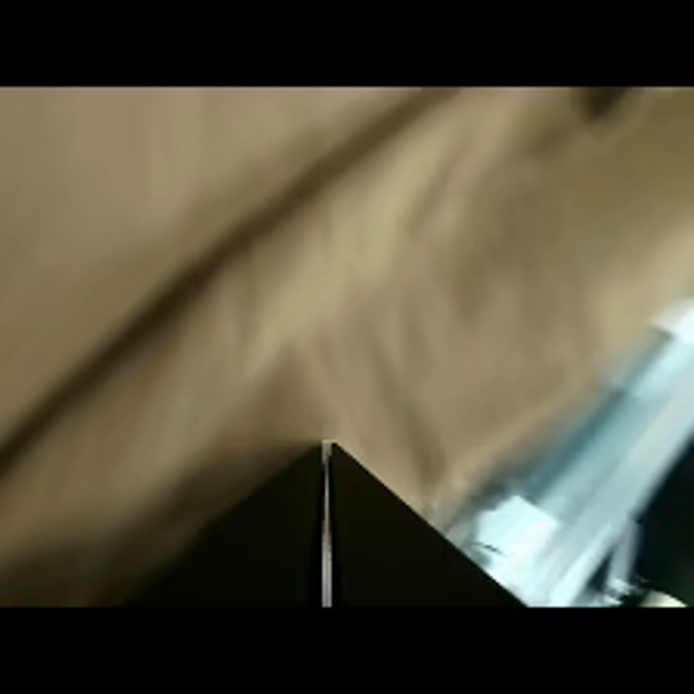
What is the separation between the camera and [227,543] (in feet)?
0.391

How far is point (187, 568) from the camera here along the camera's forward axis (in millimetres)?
116

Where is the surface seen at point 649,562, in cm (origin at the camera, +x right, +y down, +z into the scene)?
(25.3, 15.8, 57.7)

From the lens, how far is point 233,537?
0.119 m

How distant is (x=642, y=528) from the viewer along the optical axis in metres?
0.554

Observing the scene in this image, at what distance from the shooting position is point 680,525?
53.1 cm

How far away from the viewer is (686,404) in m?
0.524

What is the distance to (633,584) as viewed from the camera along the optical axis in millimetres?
594

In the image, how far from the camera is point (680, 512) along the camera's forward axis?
530 mm

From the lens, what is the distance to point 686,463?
536 mm
